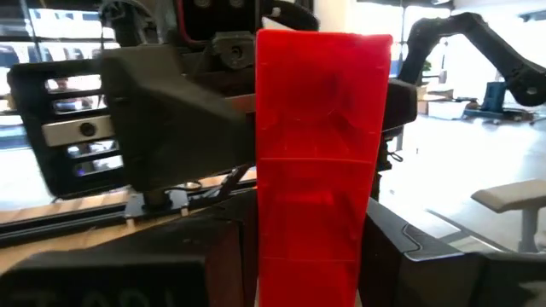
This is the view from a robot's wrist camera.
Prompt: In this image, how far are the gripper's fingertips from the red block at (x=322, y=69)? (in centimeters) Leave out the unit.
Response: 5.7

